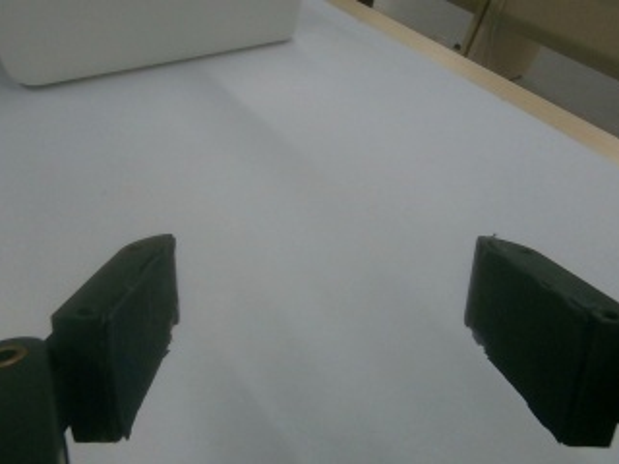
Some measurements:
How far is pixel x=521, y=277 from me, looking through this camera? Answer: 3.3 inches or so.
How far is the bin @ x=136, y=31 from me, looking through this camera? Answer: 12.7 inches or so.
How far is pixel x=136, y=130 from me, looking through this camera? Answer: 11.5 inches or so.
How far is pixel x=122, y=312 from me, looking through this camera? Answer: 2.7 inches or so.
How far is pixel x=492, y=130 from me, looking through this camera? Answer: 14.4 inches or so.
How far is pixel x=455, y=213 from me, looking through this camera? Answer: 11.1 inches or so.
